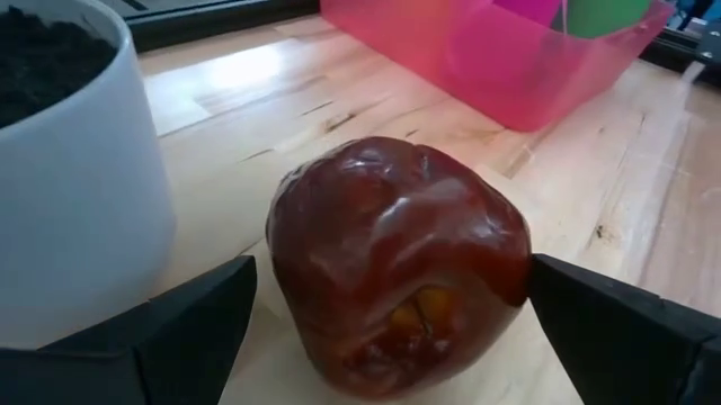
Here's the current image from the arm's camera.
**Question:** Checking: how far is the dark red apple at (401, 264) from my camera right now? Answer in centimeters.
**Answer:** About 8.2 centimeters.

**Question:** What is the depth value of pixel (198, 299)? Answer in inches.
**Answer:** That's 2.9 inches.

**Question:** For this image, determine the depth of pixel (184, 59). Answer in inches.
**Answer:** 10.1 inches.

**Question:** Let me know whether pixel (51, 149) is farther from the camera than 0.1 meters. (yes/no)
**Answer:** No

